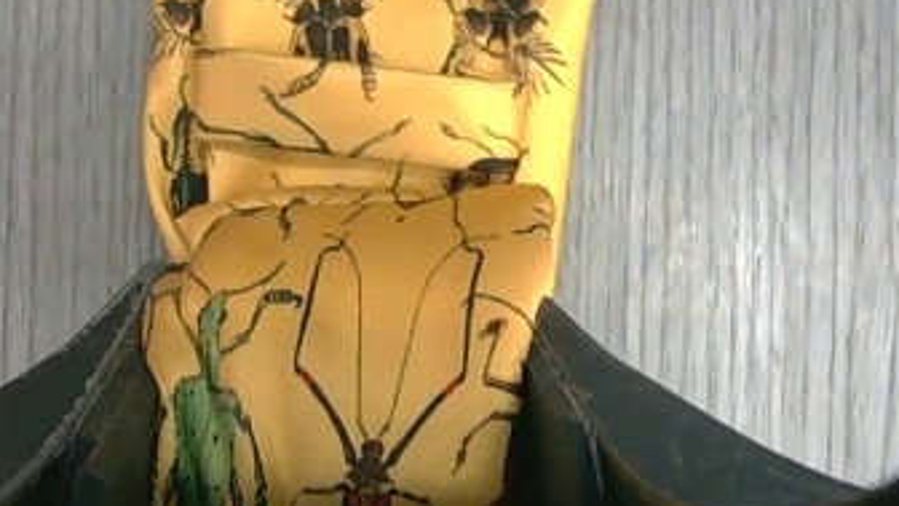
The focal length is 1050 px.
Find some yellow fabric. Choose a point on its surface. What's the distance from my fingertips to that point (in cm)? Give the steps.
Where the fingertips would meet: pixel (340, 292), depth: about 14.9 cm
Yellow fabric: pixel (365, 105), depth: about 12.7 cm
Ahead = object depth - fingertip depth = 12.7 - 14.9 = -2.2 cm
Right of the fingertips: about 0.4 cm
Down from the fingertips: about -2.5 cm
Total distance = sqrt(ahead^2 + right^2 + down^2) = sqrt((-2.2)^2 + 0.4^2 + (-2.5)^2) = 3.4 cm
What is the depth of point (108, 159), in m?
0.16
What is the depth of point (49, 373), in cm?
10.2
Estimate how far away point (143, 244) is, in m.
0.16
